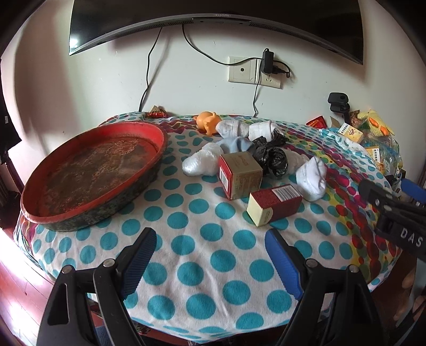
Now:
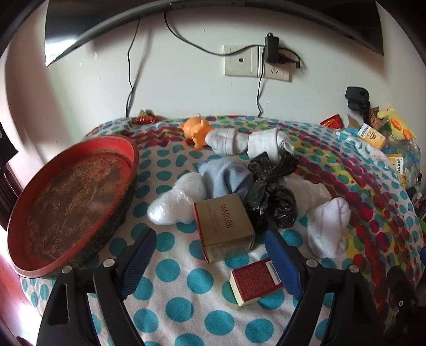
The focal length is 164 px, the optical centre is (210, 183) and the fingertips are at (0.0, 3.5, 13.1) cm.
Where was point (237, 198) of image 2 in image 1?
[248, 152]
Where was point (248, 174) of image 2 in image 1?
[252, 144]
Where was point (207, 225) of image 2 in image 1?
[231, 163]
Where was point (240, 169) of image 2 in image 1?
[247, 140]
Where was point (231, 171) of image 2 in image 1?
[241, 140]
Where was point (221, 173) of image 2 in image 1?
[235, 141]
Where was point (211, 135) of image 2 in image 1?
[221, 124]
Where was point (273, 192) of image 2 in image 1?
[271, 149]
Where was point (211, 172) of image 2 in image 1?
[226, 143]
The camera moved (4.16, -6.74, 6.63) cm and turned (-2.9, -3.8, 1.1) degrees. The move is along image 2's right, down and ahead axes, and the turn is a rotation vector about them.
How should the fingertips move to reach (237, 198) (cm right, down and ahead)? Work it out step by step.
In image 1: (248, 152)
Lens distortion: small
Without the rotation = (248, 152) rotated by (2.9, 3.8, -1.1) degrees = (259, 142)
Parallax in y = 142 - 198 = -56 px
Pixels from centre = 142 - 183 = -41 px
Depth = (focal length · move down - pixels from centre · move ahead) / parallax = (164 · (-6.74) - (-41) · 6.63) / (-56) = (-1105.36 - (-271.83)) / (-56) = -833.53 / (-56) = 14.9 cm
Right of the camera = (x - centre x) · depth / focal length = (237 - 210) · 14.9 / 164 = 2.5 cm
Down from the camera = (y - centre y) · depth / focal length = (198 - 183) · 14.9 / 164 = 1.4 cm
From the fingertips = (right, down, depth) - fingertips = (2.5, 1.4, 14.9) - (0.0, 3.5, 13.1) = (2.5, -2.1, 1.8) cm
Between the fingers? no
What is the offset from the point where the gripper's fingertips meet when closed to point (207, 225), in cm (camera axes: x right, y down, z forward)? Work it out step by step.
In image 1: (231, 163)
Lens distortion: small
Without the rotation = (231, 163) rotated by (2.9, 3.8, -1.1) degrees = (242, 154)
Parallax in y = 154 - 225 = -71 px
Pixels from centre = 154 - 183 = -29 px
Depth = (focal length · move down - pixels from centre · move ahead) / parallax = (164 · (-6.74) - (-29) · 6.63) / (-71) = (-1105.36 - (-192.27)) / (-71) = -913.09 / (-71) = 12.9 cm
Right of the camera = (x - centre x) · depth / focal length = (207 - 210) · 12.9 / 164 = -0.2 cm
Down from the camera = (y - centre y) · depth / focal length = (225 - 183) · 12.9 / 164 = 3.3 cm
From the fingertips = (right, down, depth) - fingertips = (-0.2, 3.3, 12.9) - (0.0, 3.5, 13.1) = (-0.2, -0.2, -0.2) cm
Between the fingers? yes
